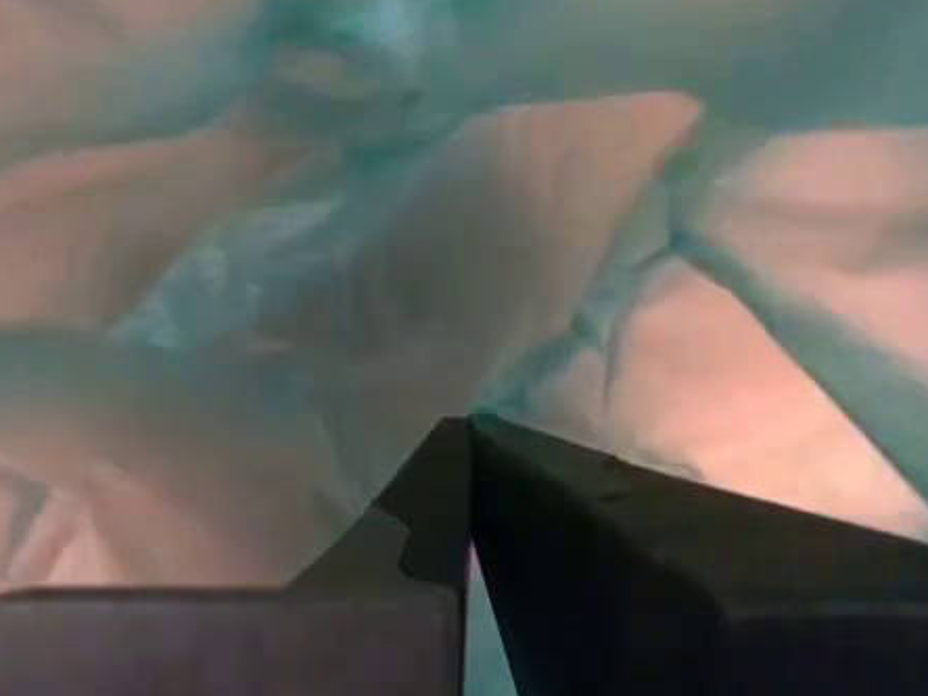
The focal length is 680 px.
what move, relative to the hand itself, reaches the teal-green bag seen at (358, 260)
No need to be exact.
2 centimetres left; 0 centimetres up; 11 centimetres forward

